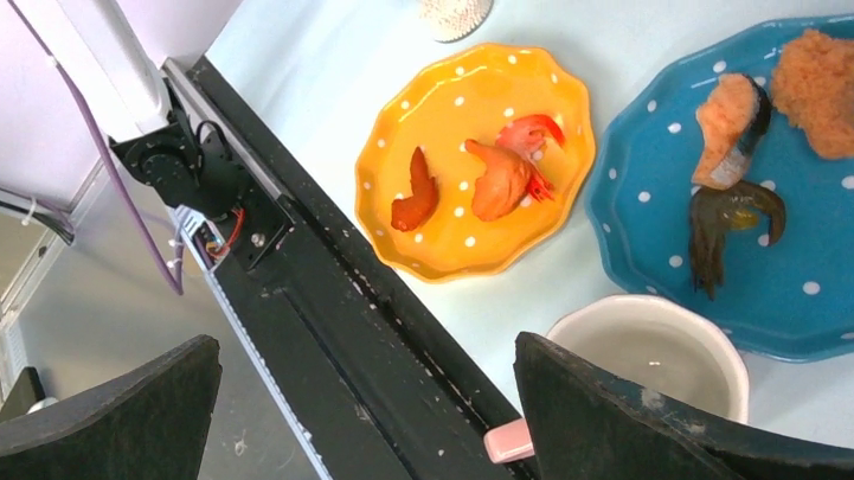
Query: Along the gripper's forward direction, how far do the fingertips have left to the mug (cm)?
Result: approximately 5.3 centimetres
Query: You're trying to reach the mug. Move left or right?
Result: right
